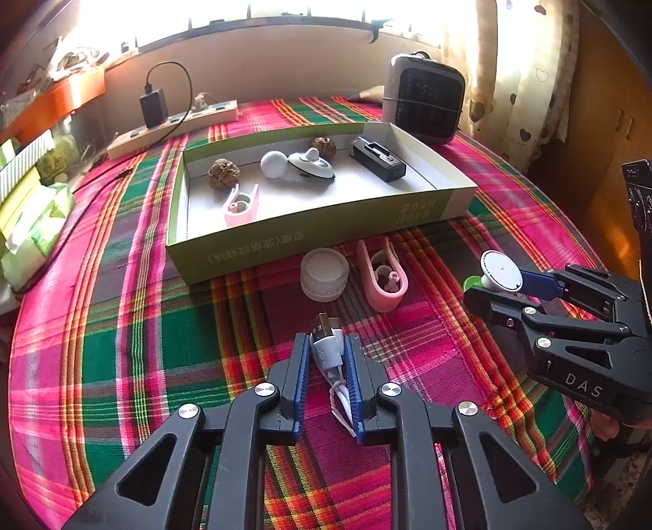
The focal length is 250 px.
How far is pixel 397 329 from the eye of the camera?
0.452 ft

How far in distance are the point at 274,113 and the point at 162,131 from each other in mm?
200

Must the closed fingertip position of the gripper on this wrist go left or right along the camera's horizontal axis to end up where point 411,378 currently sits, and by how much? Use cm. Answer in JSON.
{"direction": "right", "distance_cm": 4.5}

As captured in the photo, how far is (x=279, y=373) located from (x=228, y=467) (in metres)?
0.045

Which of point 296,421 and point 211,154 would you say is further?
point 211,154

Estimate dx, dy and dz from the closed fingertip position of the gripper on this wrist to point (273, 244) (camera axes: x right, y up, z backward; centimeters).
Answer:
(-3.1, 5.4, -1.6)

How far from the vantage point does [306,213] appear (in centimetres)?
13.9

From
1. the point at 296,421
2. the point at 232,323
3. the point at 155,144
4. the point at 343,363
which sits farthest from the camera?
the point at 155,144

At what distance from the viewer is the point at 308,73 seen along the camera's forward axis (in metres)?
0.461

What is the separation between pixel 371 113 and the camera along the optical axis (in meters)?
0.406

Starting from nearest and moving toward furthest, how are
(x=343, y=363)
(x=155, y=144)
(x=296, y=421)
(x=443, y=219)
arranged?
(x=296, y=421), (x=343, y=363), (x=443, y=219), (x=155, y=144)

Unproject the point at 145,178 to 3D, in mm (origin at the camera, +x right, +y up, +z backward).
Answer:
(-220, 121, -232)

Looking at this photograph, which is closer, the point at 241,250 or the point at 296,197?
the point at 241,250

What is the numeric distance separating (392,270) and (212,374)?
11.6 cm

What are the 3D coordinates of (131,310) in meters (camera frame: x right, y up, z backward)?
(-0.131, -0.022, -0.131)

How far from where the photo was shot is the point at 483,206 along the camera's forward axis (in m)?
0.226

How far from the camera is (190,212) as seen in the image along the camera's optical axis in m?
0.186

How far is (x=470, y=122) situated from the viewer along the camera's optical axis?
0.418 metres

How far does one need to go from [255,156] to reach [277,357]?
0.204 meters

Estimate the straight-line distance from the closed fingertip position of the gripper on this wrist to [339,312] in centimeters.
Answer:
2.1

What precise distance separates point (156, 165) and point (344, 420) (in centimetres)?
34.9

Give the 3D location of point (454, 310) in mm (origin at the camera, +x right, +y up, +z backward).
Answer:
(84, -22, -147)

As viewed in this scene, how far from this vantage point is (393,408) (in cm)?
7.0

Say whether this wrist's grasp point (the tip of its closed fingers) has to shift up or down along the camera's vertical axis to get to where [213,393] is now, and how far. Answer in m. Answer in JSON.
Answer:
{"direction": "down", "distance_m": 0.024}

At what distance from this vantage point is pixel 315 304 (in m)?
0.145

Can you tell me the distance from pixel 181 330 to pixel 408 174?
0.823 feet

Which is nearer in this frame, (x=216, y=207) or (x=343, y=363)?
(x=343, y=363)
